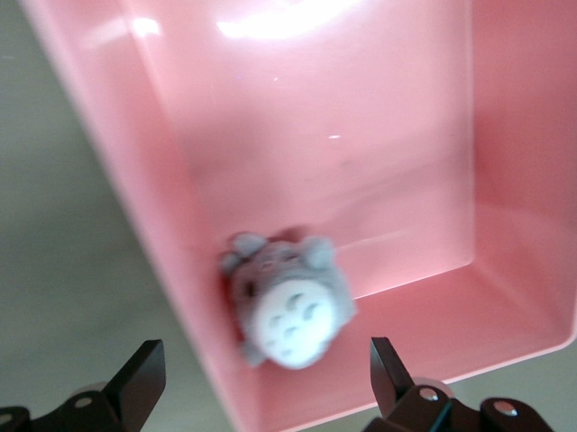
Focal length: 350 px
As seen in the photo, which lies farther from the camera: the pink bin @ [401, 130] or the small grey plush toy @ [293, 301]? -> the pink bin
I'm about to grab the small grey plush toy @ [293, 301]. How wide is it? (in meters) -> 0.085 meters
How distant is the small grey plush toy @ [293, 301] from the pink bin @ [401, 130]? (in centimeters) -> 15.1 centimeters
